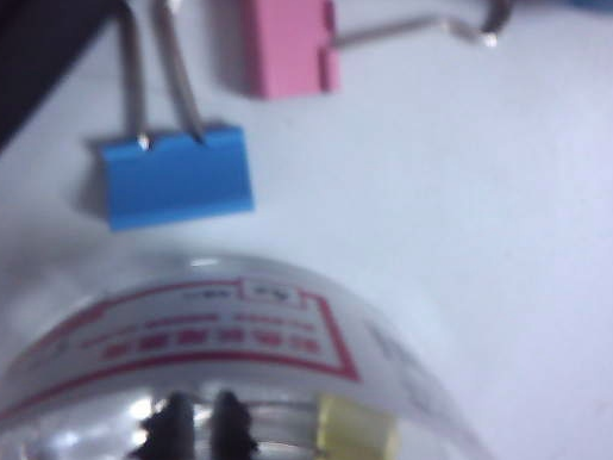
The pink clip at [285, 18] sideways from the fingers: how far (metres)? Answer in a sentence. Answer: The side-to-side move that centers the gripper on the pink clip at [285, 18] is 0.013 m right.
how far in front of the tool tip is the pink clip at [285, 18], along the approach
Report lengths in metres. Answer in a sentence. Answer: For the fingertips to be even with the pink clip at [285, 18], the arm must advance 0.024 m.
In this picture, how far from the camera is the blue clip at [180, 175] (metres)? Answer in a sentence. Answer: The blue clip at [180, 175] is at a depth of 0.091 m.
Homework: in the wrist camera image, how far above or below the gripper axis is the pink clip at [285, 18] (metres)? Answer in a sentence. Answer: To bring the jaws onto the pink clip at [285, 18] vertically in the wrist view, the gripper should travel 0.061 m up.
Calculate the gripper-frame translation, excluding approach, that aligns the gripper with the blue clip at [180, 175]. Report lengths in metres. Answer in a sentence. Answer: For a straight-on approach to the blue clip at [180, 175], shift the end effector 0.004 m left and 0.037 m up.
